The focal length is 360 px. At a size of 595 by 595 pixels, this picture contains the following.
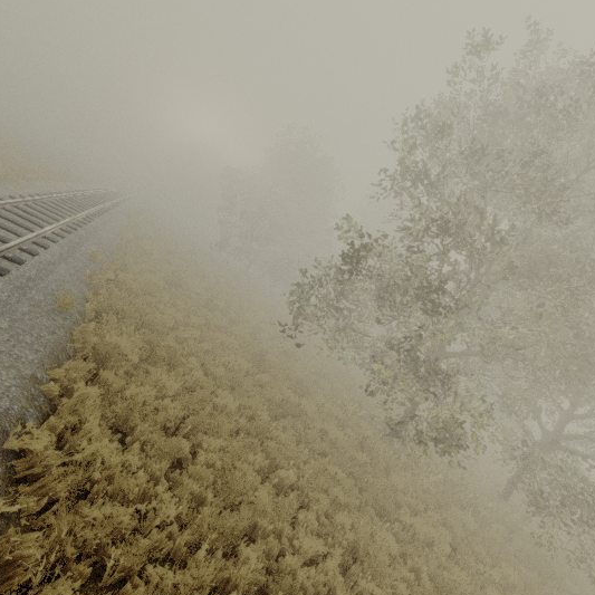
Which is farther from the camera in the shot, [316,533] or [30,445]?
[316,533]

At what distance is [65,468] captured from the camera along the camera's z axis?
486cm

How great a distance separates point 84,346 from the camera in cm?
825

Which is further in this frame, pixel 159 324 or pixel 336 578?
pixel 159 324

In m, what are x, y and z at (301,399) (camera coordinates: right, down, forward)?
(0.20, 3.77, 13.20)

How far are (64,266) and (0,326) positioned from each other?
5314 millimetres

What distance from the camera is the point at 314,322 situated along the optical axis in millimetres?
13216

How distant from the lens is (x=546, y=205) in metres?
9.30

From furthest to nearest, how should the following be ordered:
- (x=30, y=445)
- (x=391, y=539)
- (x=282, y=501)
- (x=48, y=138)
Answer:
(x=48, y=138)
(x=391, y=539)
(x=282, y=501)
(x=30, y=445)

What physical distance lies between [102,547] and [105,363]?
14.0ft

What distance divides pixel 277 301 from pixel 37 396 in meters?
33.3

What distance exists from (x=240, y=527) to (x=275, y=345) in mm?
13501

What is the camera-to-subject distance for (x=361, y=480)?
9.78 m

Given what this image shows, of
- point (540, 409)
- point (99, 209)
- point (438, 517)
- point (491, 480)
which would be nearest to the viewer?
point (438, 517)

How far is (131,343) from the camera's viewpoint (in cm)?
896

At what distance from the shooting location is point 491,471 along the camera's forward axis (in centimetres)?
2022

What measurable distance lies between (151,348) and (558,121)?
1349 centimetres

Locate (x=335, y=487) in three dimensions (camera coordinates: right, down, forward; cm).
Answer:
(92, 451, 843)

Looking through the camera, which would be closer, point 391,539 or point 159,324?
point 391,539

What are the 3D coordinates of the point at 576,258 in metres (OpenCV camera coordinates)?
(7.98, -1.11, 9.78)
